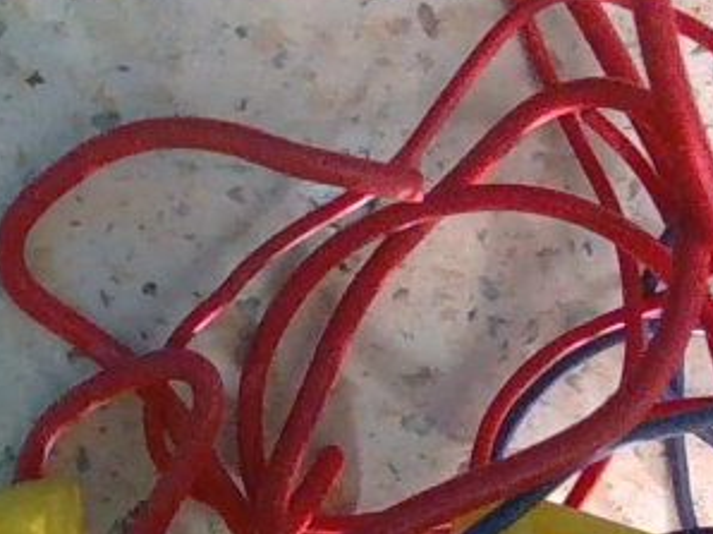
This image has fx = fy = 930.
For this image, determine the depth of the surface at (166, 532). (Unit: inches) Return JSON. -> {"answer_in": 4}
Assess if the surface at (20, 238) is at a larger distance from the camera than the surface at (589, 343). Return JSON. -> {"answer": false}
For this image, determine the depth of the surface at (128, 17). (Unit: inches) Return JSON. -> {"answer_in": 3}
I'd like the distance from the camera to the surface at (494, 211). (Unit: inches) Return JSON. -> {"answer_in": 4}
I'd like the distance from the camera to the surface at (625, 27). (Unit: inches) Return JSON. -> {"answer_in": 4}
